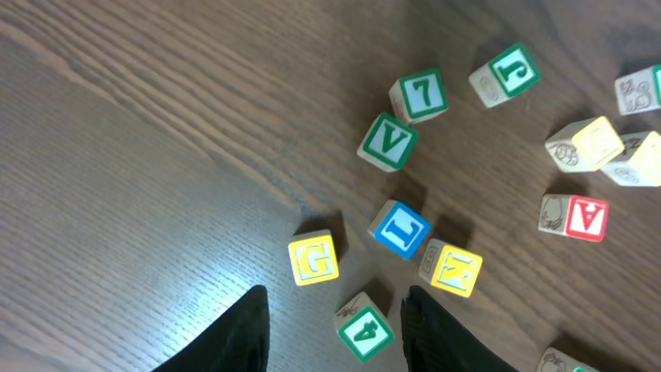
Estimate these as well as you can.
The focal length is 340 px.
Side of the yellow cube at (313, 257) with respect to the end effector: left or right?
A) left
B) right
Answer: A)
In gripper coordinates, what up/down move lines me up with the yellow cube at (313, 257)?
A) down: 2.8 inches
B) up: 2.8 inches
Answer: A)
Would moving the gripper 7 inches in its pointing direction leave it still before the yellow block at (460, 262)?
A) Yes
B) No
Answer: B)
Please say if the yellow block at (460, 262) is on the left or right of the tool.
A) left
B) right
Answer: B)
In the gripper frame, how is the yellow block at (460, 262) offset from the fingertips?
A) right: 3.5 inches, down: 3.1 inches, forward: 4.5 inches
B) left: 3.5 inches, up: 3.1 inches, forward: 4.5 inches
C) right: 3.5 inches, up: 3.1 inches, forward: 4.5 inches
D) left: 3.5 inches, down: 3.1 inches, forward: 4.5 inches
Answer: A)
